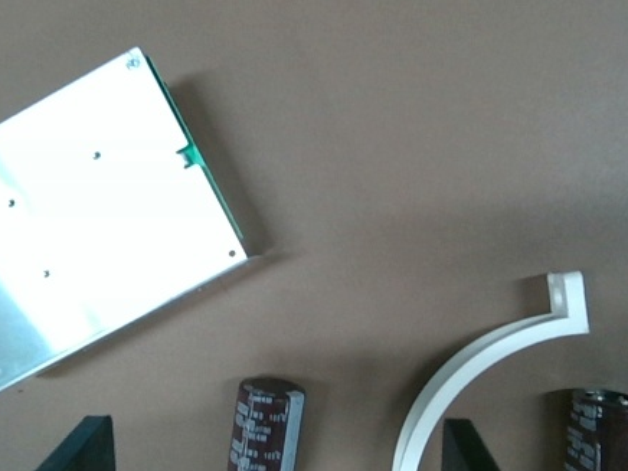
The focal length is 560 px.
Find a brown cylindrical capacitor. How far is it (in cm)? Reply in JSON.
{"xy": [271, 404], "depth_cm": 23.7}
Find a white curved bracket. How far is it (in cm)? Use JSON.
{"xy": [565, 320], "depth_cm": 22.7}
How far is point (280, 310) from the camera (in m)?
0.26
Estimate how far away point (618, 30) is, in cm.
25.1
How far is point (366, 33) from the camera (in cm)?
25.9
